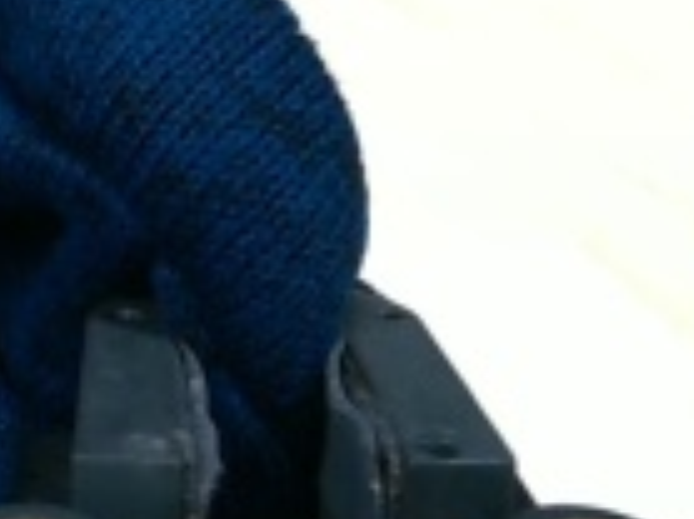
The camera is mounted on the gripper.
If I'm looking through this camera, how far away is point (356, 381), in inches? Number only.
3.6

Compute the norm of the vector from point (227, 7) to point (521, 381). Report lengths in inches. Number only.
7.9

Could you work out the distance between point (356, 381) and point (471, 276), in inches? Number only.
8.2

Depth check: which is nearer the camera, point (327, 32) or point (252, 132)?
point (252, 132)

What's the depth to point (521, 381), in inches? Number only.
10.9

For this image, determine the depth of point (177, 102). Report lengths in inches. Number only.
3.5

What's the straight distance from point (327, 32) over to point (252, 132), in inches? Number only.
10.7

